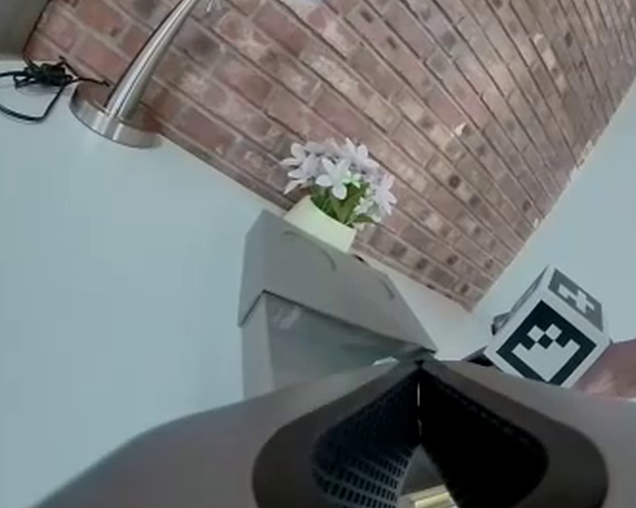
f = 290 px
1. Length of the straight line joining the flowers seen at 334,181 and pixel 295,271?
Roughly 0.171m in a straight line.
2. Give me the depth of the flowers seen at 334,181.
Around 0.426m.
3. I'm trying to tell which is farther from the camera, pixel 198,248 or pixel 435,303.
That would be pixel 435,303.
4. Estimate how far from the lens pixel 295,271 is.
Roughly 0.318m from the viewpoint.
5. How far off is pixel 525,257 from whoever took this picture?
It's roughly 0.834m from the lens.
6. In this photo, does pixel 575,190 lie less than 0.3m from the point the shot was taken from?
No.
